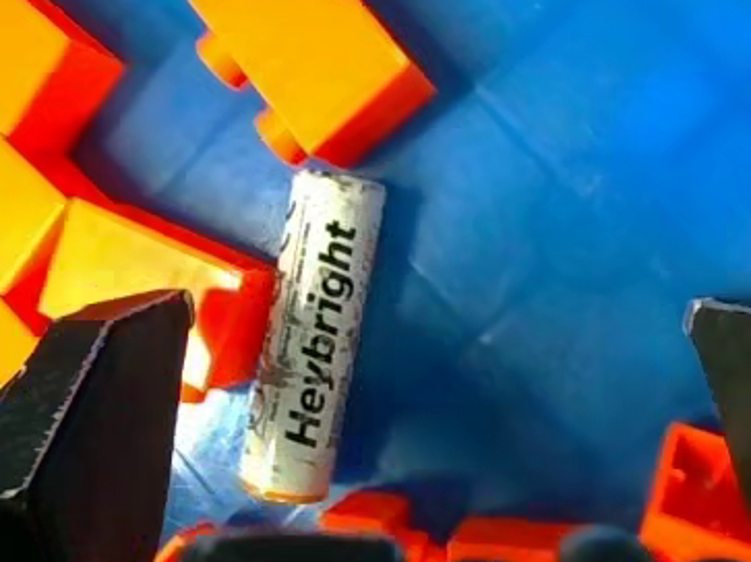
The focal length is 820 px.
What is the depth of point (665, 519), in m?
0.097
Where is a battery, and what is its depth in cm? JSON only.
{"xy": [309, 333], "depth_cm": 11.3}
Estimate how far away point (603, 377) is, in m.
0.109
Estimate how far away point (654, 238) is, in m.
0.107
